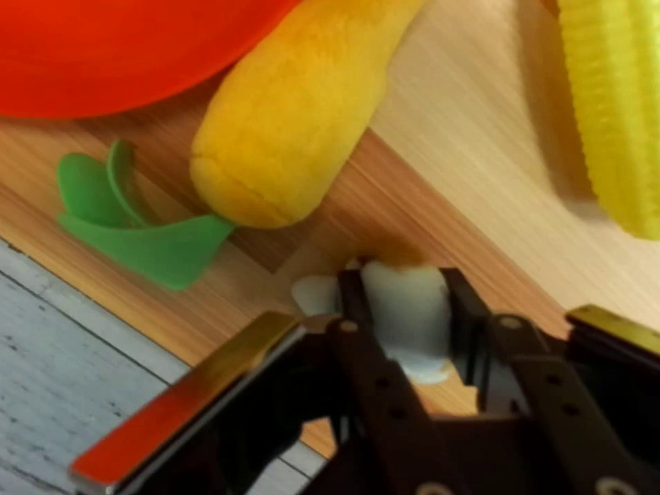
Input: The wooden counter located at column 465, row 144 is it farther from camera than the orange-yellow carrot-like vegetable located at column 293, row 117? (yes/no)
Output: Yes
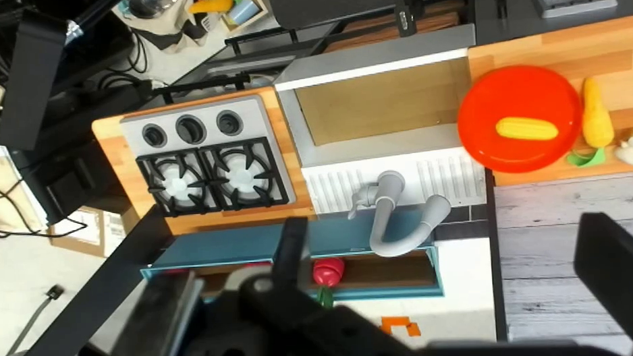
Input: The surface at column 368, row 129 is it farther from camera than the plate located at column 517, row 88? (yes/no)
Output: Yes
